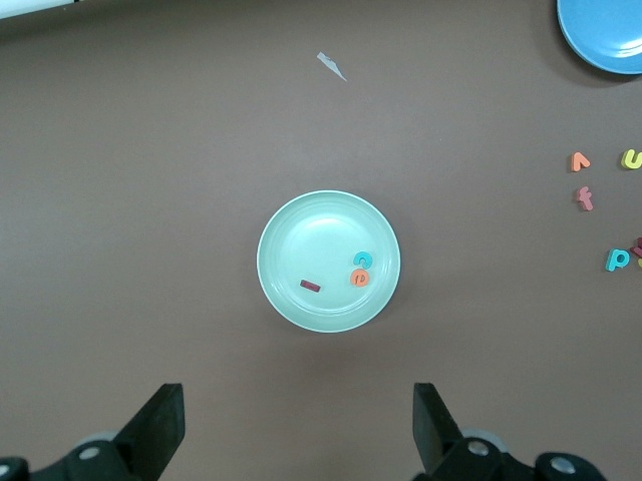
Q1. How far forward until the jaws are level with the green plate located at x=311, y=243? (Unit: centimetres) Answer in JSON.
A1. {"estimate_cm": 39.5}

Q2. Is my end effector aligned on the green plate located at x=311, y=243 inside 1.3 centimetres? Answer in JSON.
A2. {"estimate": false}

